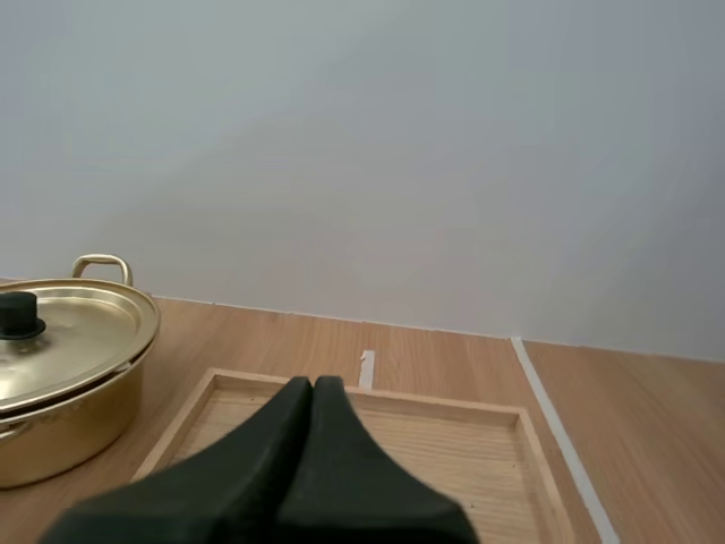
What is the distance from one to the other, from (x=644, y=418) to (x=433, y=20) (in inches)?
15.55

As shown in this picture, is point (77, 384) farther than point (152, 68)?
No

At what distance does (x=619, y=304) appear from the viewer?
474 millimetres

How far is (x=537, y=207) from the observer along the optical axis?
433 mm

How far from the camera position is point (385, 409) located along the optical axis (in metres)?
0.351

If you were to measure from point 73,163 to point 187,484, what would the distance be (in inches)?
19.52

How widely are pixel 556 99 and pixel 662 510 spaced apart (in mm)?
334

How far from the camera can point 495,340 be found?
0.495m

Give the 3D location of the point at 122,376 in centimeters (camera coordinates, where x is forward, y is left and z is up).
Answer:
(27.4, 15.3, -6.3)

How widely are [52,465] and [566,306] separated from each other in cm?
47.2

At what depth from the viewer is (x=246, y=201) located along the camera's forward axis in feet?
1.476

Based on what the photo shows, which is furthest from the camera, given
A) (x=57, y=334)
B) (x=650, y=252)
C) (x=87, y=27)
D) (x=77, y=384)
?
(x=650, y=252)

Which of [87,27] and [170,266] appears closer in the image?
[87,27]

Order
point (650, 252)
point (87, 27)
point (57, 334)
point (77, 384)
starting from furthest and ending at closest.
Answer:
1. point (650, 252)
2. point (87, 27)
3. point (57, 334)
4. point (77, 384)

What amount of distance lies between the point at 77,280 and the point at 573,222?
45.9cm

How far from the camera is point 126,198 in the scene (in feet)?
1.500

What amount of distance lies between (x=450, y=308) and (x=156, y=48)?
1.262 feet

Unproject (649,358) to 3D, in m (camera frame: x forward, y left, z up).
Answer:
(0.488, -0.319, -0.092)

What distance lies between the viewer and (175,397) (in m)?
0.358

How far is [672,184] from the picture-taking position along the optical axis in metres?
0.414

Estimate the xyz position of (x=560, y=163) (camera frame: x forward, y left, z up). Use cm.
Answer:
(41.3, -18.4, 10.7)

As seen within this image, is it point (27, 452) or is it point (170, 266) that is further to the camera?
point (170, 266)

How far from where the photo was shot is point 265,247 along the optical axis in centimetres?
47.2
